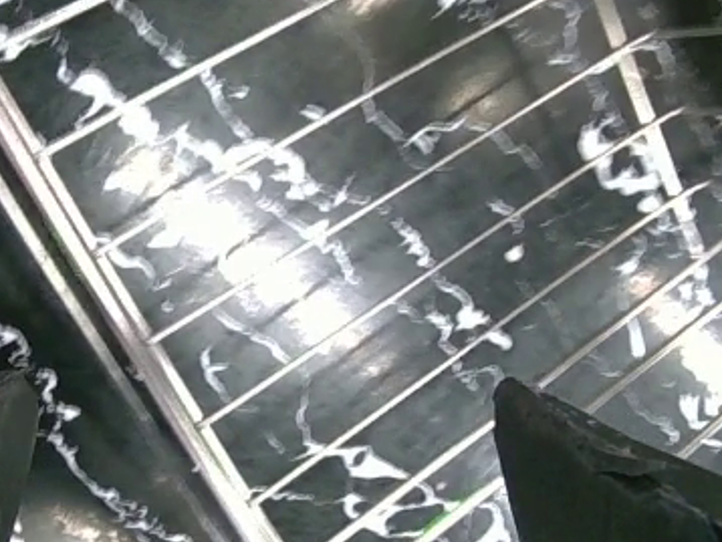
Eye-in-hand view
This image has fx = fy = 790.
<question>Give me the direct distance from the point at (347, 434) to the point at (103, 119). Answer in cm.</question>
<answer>13.6 centimeters</answer>
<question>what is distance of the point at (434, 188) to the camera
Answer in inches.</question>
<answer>11.4 inches</answer>
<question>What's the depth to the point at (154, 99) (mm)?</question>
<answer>241 millimeters</answer>
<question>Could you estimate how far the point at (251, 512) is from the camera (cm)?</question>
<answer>26.5 centimeters</answer>
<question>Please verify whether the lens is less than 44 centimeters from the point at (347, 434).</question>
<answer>yep</answer>
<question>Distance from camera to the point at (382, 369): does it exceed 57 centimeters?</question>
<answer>nope</answer>
